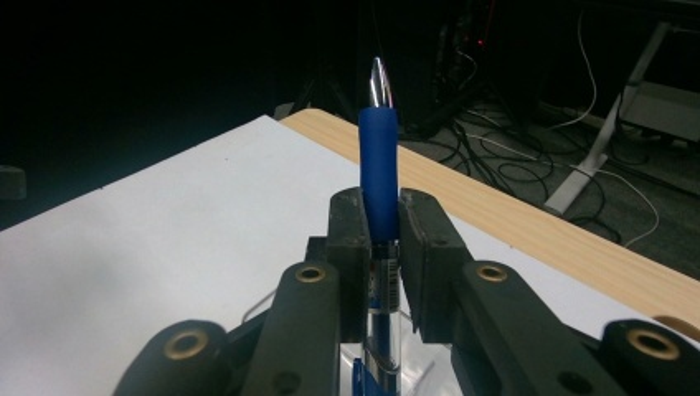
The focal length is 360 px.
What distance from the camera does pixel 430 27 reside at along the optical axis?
141.8cm

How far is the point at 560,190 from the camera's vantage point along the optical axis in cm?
136.1

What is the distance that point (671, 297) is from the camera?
32.8cm

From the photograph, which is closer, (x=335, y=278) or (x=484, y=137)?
(x=335, y=278)

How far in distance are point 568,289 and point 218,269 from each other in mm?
318

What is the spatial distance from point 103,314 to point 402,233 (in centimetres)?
31.9

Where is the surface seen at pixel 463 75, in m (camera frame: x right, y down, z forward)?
(0.590, -0.635, 1.857)

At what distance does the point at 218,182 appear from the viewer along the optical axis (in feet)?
1.44

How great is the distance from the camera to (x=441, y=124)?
69.31 inches

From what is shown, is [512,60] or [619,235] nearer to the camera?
[619,235]

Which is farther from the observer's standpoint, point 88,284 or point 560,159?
point 560,159

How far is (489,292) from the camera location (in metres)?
0.07

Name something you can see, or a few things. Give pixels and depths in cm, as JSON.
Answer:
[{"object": "pen", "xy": [377, 165], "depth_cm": 9.8}]

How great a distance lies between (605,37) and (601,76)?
0.525 feet

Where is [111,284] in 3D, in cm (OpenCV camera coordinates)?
(-21.9, 8.0, 32.7)

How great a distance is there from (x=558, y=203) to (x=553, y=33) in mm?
625

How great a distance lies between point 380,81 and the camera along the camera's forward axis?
0.327ft

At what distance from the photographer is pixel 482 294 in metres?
0.06
